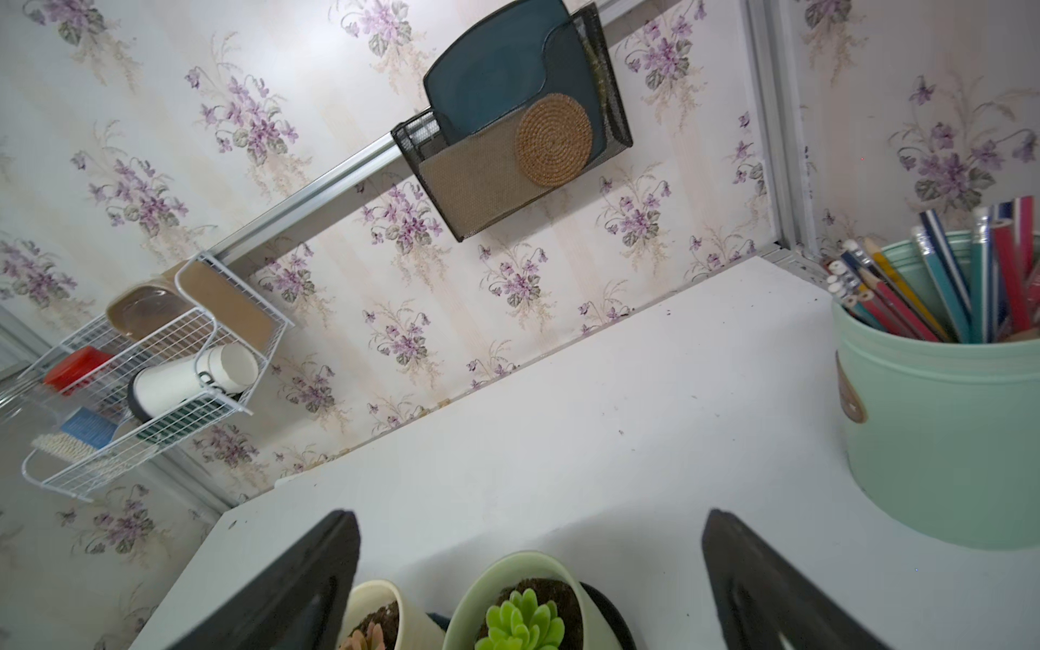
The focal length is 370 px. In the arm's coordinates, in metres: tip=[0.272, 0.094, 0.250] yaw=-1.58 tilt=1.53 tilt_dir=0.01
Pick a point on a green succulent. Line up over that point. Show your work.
Green succulent: pixel (523, 621)
Where the gripper would land: below the picture
Gap right in the picture ≈ -0.076 m
Gap up in the picture ≈ 0.057 m
Picture right, in the arm's axes = (cos(yaw), sin(yaw)) = (cos(-1.58), sin(-1.58)) = (-0.009, -1.000)
Picture up, in the arm's axes = (-sin(yaw), cos(yaw)) = (1.000, -0.009)
Move = gap right * picture right + gap up * picture up = -0.076 * (-0.009, -1.000) + 0.057 * (1.000, -0.009) = (0.058, 0.075) m
Target = tip + move = (0.272, 0.094) + (0.058, 0.075) = (0.330, 0.169) m
Distance to move = sqrt(0.058^2 + 0.075^2) = 0.095 m
Already lined up (within 0.02 m)? 0.095 >= 0.02, so no
